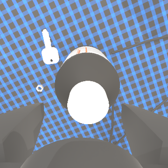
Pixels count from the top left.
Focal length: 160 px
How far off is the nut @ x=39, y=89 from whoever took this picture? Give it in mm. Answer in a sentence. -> Seen from the camera, the nut @ x=39, y=89 lies at a depth of 252mm.
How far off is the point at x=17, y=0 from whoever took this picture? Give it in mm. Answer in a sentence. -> Seen from the camera, the point at x=17, y=0 lies at a depth of 215mm.
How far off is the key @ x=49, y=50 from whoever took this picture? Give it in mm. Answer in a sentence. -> Seen from the camera, the key @ x=49, y=50 lies at a depth of 232mm.
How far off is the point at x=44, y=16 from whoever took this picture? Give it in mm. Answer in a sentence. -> Seen from the camera, the point at x=44, y=16 lies at a depth of 221mm.
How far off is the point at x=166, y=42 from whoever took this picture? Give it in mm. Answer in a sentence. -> Seen from the camera, the point at x=166, y=42 lies at a depth of 231mm.
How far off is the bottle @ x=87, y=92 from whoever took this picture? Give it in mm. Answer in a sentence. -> Seen from the camera, the bottle @ x=87, y=92 lies at a depth of 113mm.
